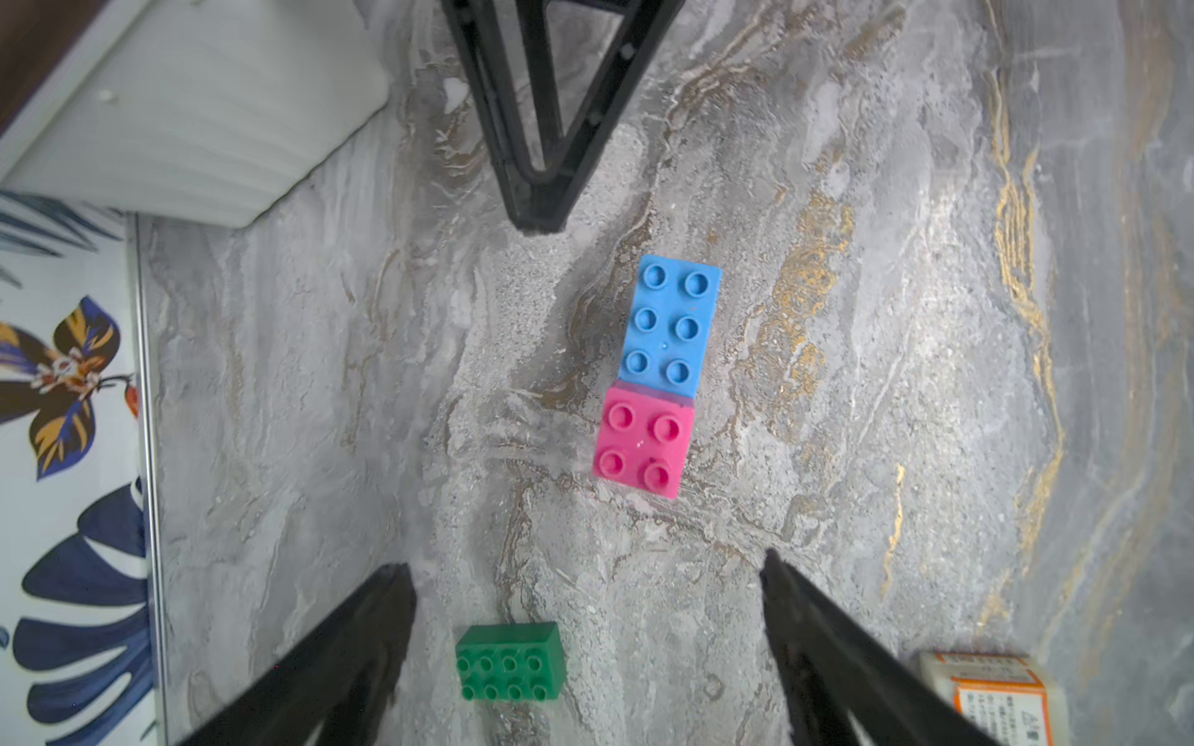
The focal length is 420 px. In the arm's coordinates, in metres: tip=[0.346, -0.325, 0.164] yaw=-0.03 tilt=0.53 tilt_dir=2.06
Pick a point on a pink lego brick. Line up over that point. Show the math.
Pink lego brick: pixel (644, 433)
Where the gripper would land: (663, 442)
Gap right in the picture: about 0.004 m
Gap up in the picture: about 0.024 m
Picture right, in the arm's axes = (cos(yaw), sin(yaw)) = (cos(-0.03), sin(-0.03)) = (1.000, -0.030)
Picture up, in the arm's axes = (-sin(yaw), cos(yaw)) = (0.030, 1.000)
Move = gap right * picture right + gap up * picture up = 0.004 * (1.000, -0.030) + 0.024 * (0.030, 1.000) = (0.005, 0.024) m
New position = tip + move = (0.346, -0.325) + (0.005, 0.024) = (0.351, -0.301) m
Distance to move = sqrt(0.005^2 + 0.024^2) = 0.025 m
Lined up already (within 0.02 m)? 0.025 >= 0.02, so no
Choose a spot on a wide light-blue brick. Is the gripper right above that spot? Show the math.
Wide light-blue brick: pixel (678, 286)
Where the gripper would land: (663, 442)
Gap right in the picture: about 0.015 m
Gap up in the picture: about 0.072 m
Picture right, in the arm's axes = (cos(yaw), sin(yaw)) = (cos(-0.03), sin(-0.03)) = (1.000, -0.030)
Picture up, in the arm's axes = (-sin(yaw), cos(yaw)) = (0.030, 1.000)
Move = gap right * picture right + gap up * picture up = 0.015 * (1.000, -0.030) + 0.072 * (0.030, 1.000) = (0.017, 0.072) m
New position = tip + move = (0.346, -0.325) + (0.017, 0.072) = (0.363, -0.253) m
Distance to move = sqrt(0.017^2 + 0.072^2) = 0.074 m
Lined up (within 0.02 m)? 0.074 >= 0.02, so no
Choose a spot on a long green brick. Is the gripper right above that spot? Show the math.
Long green brick: pixel (507, 656)
Where the gripper would land: (663, 442)
Gap right in the picture: about -0.090 m
Gap up in the picture: about -0.121 m
Picture right, in the arm's axes = (cos(yaw), sin(yaw)) = (cos(-0.03), sin(-0.03)) = (1.000, -0.030)
Picture up, in the arm's axes = (-sin(yaw), cos(yaw)) = (0.030, 1.000)
Move = gap right * picture right + gap up * picture up = -0.090 * (1.000, -0.030) + (-0.121) * (0.030, 1.000) = (-0.094, -0.118) m
New position = tip + move = (0.346, -0.325) + (-0.094, -0.118) = (0.252, -0.443) m
Distance to move = sqrt((-0.094)^2 + (-0.118)^2) = 0.151 m
Lined up (within 0.02 m)? 0.151 >= 0.02, so no
